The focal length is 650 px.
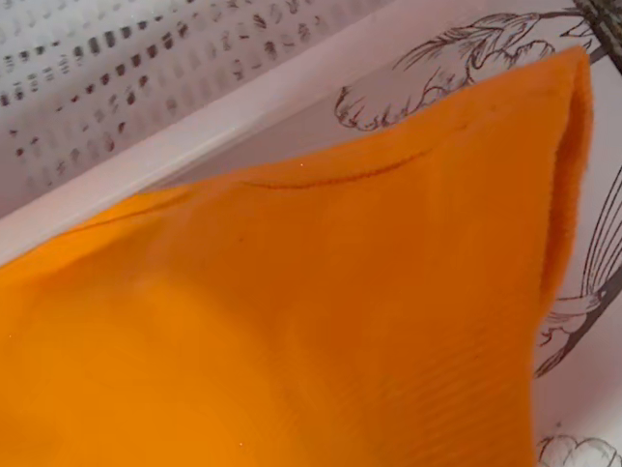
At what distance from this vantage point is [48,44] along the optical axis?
0.386m

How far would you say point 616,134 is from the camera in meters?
0.272

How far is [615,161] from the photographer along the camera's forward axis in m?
0.272

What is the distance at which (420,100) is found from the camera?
309mm

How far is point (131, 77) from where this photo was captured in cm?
36.4
